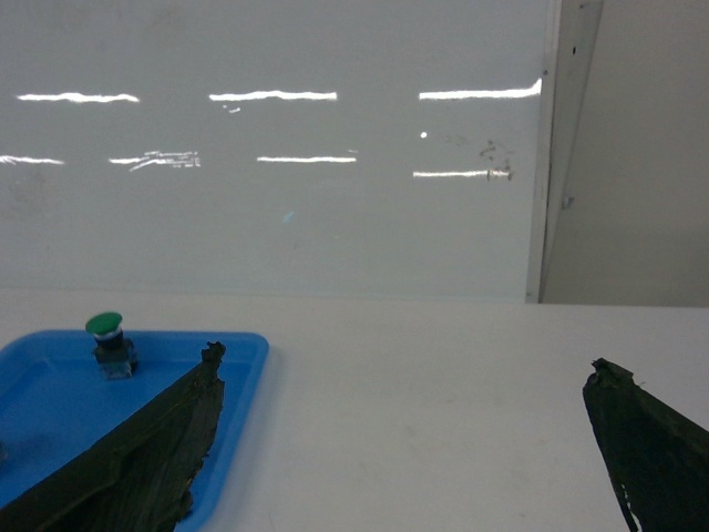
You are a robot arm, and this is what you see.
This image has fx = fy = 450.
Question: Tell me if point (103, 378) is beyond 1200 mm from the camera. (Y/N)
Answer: N.

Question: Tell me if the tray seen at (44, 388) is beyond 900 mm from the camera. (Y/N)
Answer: N.

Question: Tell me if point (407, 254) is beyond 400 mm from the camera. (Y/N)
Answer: Y.

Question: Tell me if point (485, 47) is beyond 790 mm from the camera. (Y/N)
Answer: N.

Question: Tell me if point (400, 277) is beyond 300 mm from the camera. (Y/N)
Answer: Y.

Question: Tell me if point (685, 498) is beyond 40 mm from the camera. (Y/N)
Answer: Y.

